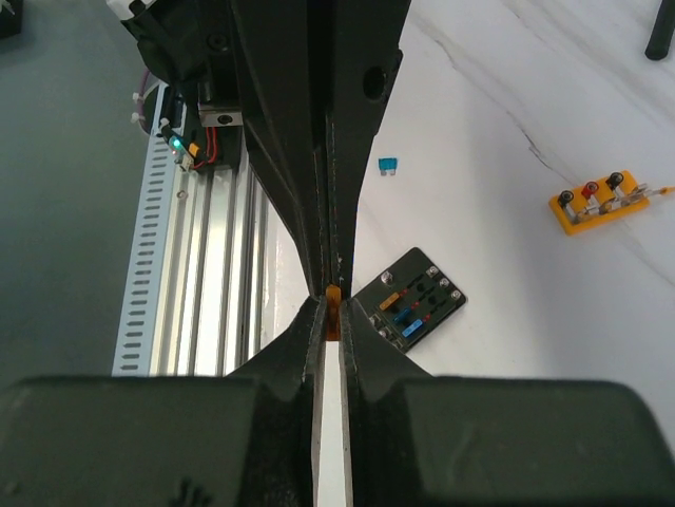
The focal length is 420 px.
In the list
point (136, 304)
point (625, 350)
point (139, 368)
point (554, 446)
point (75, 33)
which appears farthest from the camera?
point (75, 33)

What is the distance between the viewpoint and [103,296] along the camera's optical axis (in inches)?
17.26

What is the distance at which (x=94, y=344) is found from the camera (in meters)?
0.42

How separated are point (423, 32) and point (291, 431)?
0.54 metres

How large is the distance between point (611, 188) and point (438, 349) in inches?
8.53

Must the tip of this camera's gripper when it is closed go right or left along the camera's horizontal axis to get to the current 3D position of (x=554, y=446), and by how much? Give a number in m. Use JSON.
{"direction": "right", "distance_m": 0.022}

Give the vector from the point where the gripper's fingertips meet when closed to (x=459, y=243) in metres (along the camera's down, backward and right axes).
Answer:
(-0.030, -0.244, 0.118)

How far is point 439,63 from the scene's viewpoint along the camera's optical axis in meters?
0.47

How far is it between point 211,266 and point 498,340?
28.6cm

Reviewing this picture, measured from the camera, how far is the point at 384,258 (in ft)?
1.31

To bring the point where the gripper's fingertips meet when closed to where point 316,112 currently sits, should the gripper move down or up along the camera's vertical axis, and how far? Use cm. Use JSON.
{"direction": "up", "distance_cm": 6.2}

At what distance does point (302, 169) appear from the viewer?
133 mm

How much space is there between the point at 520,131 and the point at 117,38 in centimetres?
55.8

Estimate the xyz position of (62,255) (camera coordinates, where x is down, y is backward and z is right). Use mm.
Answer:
(-1, -467, -317)

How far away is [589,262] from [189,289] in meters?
0.38

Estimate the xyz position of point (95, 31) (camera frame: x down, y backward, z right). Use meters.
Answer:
(-0.329, -0.599, -0.359)

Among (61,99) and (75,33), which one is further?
(75,33)

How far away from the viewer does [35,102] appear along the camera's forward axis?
56.5cm

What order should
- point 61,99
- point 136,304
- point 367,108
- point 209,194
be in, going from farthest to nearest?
point 61,99
point 209,194
point 136,304
point 367,108

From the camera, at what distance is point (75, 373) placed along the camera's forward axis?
1.351ft

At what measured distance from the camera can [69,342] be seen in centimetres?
42.6

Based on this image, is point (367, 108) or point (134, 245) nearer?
point (367, 108)

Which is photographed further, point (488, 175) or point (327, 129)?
point (488, 175)

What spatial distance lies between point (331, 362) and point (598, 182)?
0.38 meters

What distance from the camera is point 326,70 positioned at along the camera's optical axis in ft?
0.40

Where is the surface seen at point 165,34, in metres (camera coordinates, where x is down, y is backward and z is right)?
(-0.198, -0.367, -0.157)

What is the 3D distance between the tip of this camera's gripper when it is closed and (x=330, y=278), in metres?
0.01
